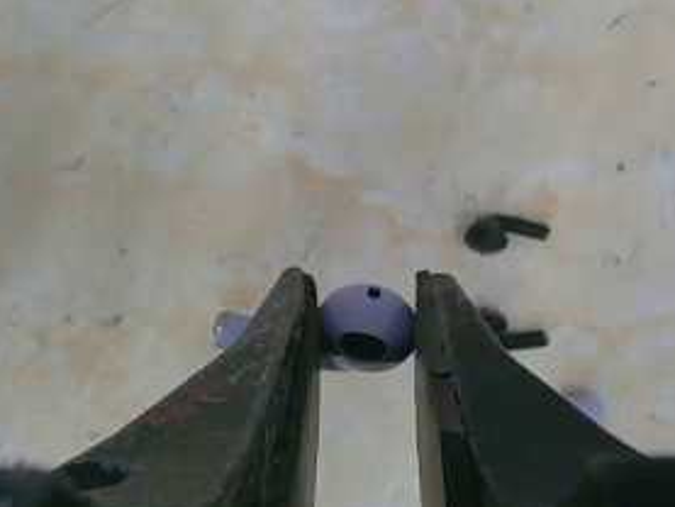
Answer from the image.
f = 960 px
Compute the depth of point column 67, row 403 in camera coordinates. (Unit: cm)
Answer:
32.5 cm
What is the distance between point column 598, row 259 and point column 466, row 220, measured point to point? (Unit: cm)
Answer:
5.2 cm
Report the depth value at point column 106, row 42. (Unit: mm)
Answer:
329 mm
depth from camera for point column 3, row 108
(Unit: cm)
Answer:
32.4 cm
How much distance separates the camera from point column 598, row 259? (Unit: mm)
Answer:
351 mm
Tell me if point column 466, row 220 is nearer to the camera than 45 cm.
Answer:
yep
